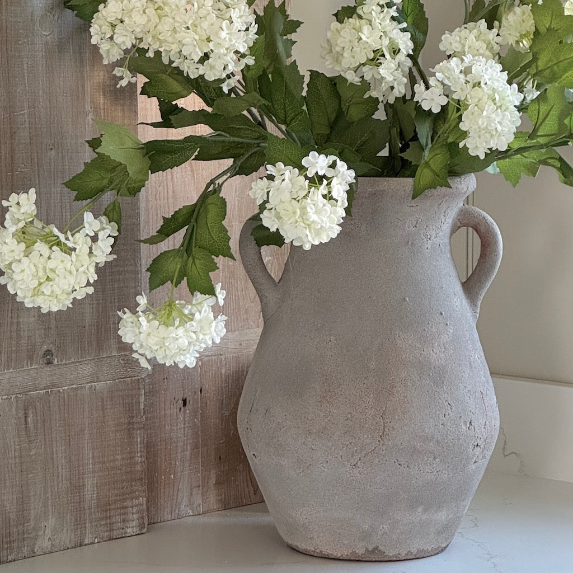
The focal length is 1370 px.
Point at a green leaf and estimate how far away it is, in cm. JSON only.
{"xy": [321, 104], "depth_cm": 117.6}
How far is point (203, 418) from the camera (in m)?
1.38
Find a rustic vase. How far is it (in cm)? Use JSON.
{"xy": [372, 378], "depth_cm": 117.6}
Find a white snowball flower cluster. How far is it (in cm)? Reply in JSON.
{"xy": [173, 329], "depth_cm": 110.0}
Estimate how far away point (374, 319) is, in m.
1.19
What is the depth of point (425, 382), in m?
1.18
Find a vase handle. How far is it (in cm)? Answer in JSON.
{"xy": [485, 253], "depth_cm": 125.1}
